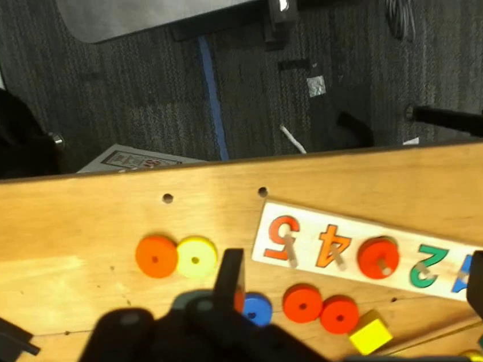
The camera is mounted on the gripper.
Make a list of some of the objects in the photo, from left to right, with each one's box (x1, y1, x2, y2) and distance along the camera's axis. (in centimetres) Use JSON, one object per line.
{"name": "orange wooden disc", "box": [135, 236, 178, 278], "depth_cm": 35.4}
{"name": "yellow wooden disc", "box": [176, 237, 218, 278], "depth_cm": 37.2}
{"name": "orange wooden disc", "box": [283, 284, 323, 323], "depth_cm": 38.4}
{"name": "orange wooden disc", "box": [320, 296, 359, 335], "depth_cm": 39.4}
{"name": "yellow wooden block", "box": [350, 317, 392, 355], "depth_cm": 39.1}
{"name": "orange wooden disc", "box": [357, 238, 400, 279], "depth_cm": 36.0}

